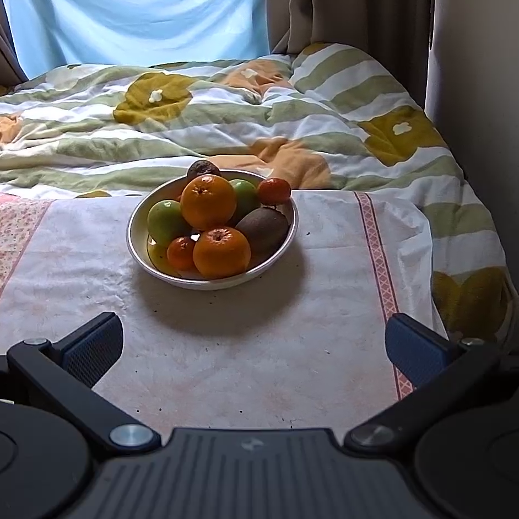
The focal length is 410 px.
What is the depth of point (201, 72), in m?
1.340
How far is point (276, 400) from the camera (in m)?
0.334
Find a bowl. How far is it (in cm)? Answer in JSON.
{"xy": [169, 189], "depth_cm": 52.8}
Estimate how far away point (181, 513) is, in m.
0.041
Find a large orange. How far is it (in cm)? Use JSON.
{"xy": [209, 197], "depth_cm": 43.1}
